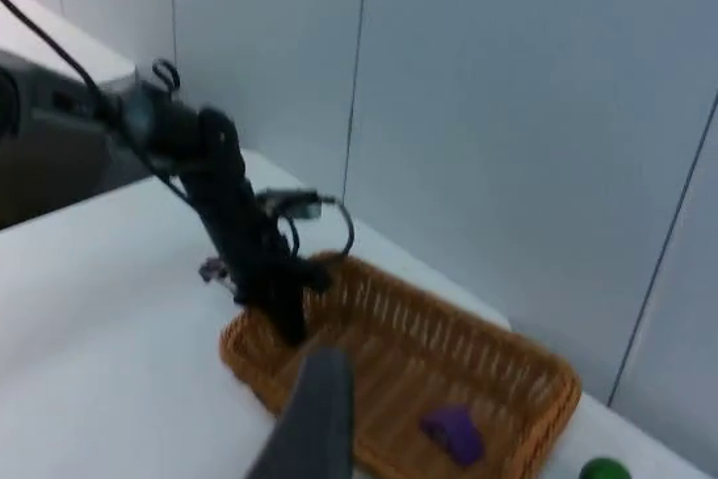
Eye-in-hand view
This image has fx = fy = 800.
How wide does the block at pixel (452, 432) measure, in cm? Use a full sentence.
The block at pixel (452, 432) has a width of 3.6cm.

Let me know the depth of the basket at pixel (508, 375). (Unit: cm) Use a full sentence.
The range from the camera to the basket at pixel (508, 375) is 77.7cm.

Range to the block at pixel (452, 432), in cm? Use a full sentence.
The block at pixel (452, 432) lies at roughly 72.0cm from the camera.

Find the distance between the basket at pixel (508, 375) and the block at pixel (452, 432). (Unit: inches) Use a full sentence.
The real-world distance between the basket at pixel (508, 375) and the block at pixel (452, 432) is approximately 3.7in.

